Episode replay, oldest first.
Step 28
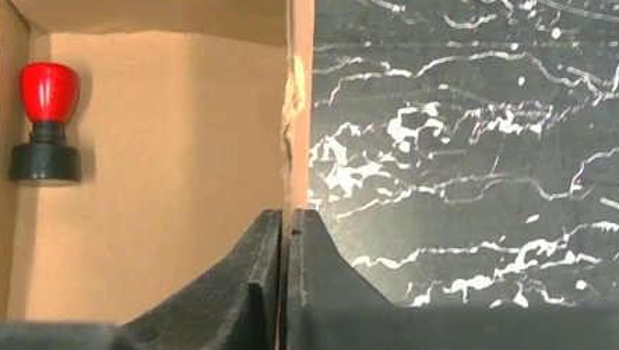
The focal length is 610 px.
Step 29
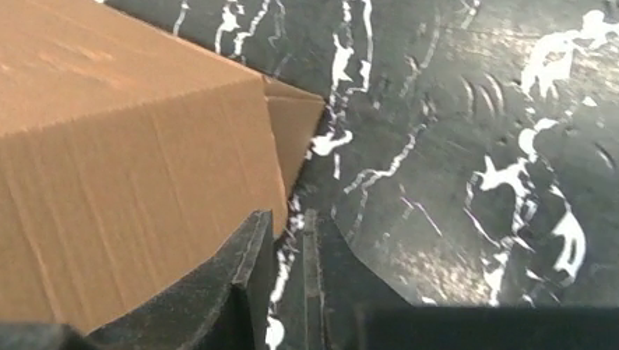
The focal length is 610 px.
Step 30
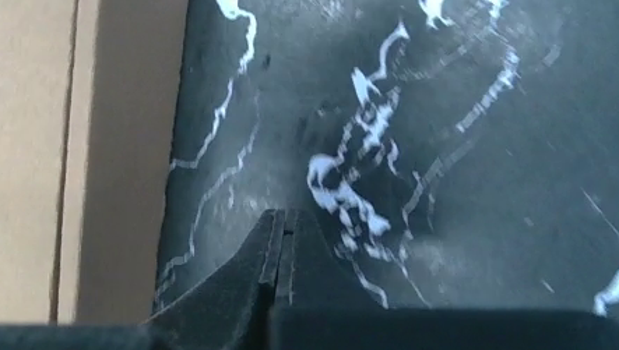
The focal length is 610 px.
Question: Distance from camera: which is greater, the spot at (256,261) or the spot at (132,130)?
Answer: spot at (132,130)

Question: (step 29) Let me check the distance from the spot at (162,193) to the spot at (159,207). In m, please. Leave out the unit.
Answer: 0.004

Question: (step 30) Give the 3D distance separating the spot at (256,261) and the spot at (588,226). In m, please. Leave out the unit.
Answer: 0.122

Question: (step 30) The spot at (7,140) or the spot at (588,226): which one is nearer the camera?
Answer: spot at (7,140)

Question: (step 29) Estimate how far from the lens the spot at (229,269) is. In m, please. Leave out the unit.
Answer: 0.103

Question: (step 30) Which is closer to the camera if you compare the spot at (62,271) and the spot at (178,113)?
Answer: spot at (62,271)

